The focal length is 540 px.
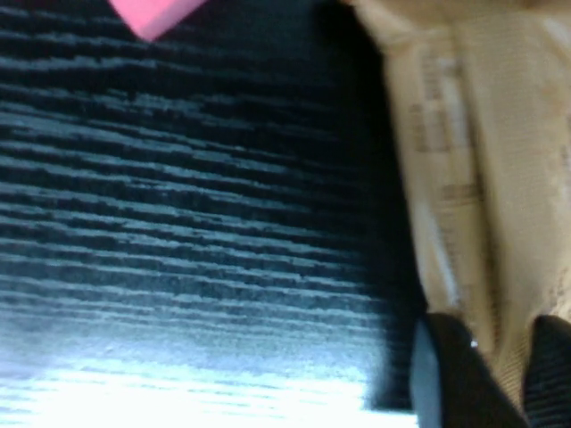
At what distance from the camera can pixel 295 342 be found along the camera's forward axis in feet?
0.452

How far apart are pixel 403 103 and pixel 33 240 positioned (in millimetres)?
87

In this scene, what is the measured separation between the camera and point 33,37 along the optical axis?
0.364ft

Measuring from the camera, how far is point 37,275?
12.4cm

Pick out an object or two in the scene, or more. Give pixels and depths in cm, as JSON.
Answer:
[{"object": "pink block", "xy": [156, 13], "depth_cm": 11.0}, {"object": "packet", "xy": [482, 178], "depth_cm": 11.8}]

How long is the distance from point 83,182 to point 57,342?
1.56 inches

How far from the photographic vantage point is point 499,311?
0.406ft

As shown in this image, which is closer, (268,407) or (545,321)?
(545,321)

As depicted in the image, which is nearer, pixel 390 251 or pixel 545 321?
pixel 545 321

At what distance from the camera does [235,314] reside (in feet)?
0.437

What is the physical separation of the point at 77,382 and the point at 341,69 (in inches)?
3.83

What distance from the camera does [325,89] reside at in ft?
0.402

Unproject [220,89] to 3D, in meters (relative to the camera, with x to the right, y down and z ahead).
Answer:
(-0.014, -0.029, 0.119)

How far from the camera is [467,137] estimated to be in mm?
116

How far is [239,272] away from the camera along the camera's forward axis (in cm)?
13.0

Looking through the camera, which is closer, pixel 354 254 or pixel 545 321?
pixel 545 321

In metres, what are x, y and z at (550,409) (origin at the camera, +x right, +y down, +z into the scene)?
(0.051, 0.036, 0.102)

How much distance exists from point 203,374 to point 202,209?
43mm
